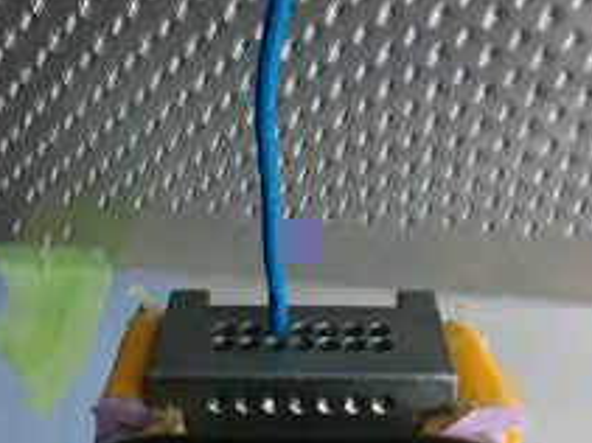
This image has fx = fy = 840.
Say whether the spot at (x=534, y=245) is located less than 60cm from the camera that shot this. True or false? True.
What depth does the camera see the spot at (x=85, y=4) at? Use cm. 34.6cm.
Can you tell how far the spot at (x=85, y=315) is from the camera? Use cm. 51.3cm.
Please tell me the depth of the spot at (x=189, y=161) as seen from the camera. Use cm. 41.4cm.
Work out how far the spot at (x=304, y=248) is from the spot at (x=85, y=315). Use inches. 5.9in.
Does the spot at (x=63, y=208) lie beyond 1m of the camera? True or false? False.
